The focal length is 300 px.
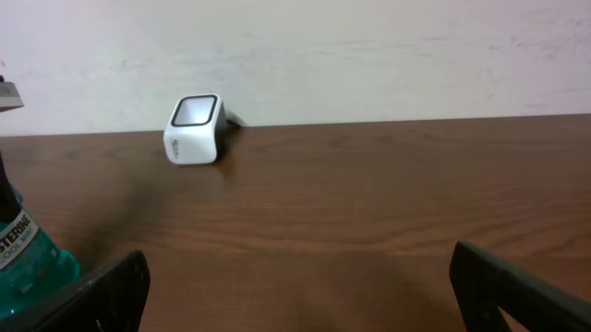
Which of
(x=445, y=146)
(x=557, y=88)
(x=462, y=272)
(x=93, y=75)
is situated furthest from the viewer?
(x=93, y=75)

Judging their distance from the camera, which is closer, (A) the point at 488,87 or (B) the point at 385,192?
(B) the point at 385,192

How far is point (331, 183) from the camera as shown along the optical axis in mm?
418

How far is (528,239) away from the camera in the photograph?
299 millimetres

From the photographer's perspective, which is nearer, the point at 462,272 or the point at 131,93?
the point at 462,272

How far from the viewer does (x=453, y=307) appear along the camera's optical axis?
24.7 centimetres

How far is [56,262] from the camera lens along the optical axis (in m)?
0.278

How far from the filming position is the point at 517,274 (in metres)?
0.071

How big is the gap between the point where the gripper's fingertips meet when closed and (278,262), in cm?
22.2

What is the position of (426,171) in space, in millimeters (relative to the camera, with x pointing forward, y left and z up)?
(422, -188, -9)

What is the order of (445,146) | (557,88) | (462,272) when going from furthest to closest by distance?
1. (557,88)
2. (445,146)
3. (462,272)

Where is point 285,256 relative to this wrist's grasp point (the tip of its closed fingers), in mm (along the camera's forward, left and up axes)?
(217, 7, -61)

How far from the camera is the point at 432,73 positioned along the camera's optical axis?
20.85 inches

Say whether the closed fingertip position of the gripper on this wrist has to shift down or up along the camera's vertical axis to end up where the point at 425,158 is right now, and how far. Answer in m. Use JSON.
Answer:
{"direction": "up", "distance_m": 0.045}

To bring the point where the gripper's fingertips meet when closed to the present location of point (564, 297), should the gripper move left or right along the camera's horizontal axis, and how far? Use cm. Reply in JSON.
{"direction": "right", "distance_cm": 5.7}

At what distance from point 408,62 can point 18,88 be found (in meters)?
0.807

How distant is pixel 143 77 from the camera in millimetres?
598

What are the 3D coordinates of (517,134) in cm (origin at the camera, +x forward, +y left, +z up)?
(48.5, -36.8, 5.0)

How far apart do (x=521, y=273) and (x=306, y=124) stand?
542mm

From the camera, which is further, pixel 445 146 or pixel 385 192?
pixel 445 146

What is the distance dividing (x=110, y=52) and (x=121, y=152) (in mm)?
199

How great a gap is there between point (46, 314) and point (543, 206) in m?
0.435

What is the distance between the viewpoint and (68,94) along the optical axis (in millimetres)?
637

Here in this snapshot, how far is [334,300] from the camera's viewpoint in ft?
0.867

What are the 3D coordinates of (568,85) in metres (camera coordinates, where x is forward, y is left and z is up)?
(0.514, -0.477, 0.138)

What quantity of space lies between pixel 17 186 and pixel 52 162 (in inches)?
3.01

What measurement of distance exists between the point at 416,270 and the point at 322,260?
90 mm
